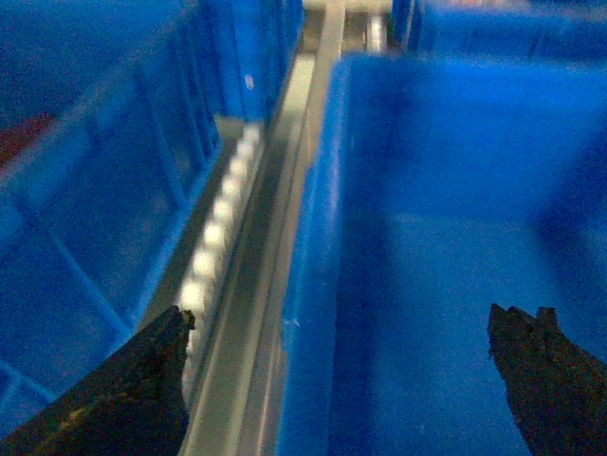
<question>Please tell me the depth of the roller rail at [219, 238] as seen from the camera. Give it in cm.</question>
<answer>About 40.2 cm</answer>
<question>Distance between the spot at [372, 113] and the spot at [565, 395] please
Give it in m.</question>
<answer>About 0.257 m</answer>
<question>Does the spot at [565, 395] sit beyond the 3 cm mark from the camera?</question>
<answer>Yes</answer>
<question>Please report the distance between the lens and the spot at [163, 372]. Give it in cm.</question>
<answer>About 8.0 cm</answer>
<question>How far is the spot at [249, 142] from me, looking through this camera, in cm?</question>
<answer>About 51.4 cm</answer>
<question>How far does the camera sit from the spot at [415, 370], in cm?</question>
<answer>About 29.1 cm</answer>
